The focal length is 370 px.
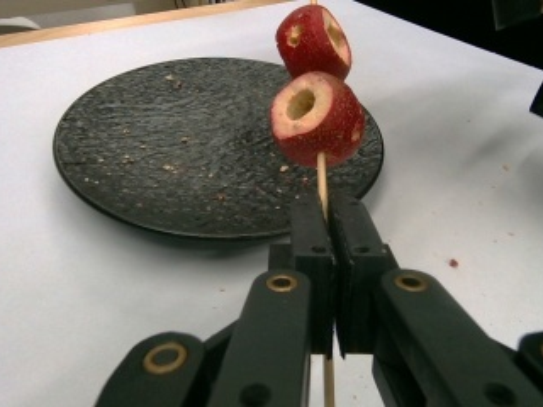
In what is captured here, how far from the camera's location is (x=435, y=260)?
0.669 feet

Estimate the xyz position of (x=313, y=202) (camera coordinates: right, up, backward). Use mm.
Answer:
(12, 0, -105)

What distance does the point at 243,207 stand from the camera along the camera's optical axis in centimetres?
20.4

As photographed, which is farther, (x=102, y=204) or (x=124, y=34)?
(x=124, y=34)

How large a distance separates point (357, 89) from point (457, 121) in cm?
9.7

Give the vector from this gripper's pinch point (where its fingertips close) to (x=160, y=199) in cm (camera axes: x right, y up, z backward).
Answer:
(-7.4, 1.0, -8.8)

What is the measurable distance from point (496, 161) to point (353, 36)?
268mm

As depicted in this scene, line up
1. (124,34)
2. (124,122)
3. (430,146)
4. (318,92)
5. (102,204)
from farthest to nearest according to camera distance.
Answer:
(124,34) > (430,146) > (124,122) > (102,204) > (318,92)

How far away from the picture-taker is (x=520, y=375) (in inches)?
1.84

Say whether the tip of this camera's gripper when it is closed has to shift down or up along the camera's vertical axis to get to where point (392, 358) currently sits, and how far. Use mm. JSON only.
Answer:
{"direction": "down", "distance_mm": 22}

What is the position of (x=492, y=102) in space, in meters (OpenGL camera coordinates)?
(0.221, 0.101, -0.356)

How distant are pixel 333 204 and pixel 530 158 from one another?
0.270 m

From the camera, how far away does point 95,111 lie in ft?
0.818

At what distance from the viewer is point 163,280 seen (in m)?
0.182

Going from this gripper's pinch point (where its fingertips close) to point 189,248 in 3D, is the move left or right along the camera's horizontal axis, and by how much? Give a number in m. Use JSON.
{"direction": "left", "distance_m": 0.058}

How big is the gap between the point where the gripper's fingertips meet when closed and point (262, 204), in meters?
0.096

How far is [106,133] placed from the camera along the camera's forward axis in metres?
0.240

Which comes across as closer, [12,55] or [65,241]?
[65,241]

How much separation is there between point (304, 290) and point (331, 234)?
2.9 centimetres

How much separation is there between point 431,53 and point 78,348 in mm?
467

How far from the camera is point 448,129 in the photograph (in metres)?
0.311

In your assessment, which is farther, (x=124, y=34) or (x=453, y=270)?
(x=124, y=34)

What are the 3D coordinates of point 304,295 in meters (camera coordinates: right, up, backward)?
(0.006, -0.017, -0.067)

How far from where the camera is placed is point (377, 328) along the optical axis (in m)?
0.074

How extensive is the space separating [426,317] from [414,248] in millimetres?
161

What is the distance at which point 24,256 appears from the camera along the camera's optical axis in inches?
7.35

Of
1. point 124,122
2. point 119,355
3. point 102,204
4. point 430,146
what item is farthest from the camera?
point 430,146
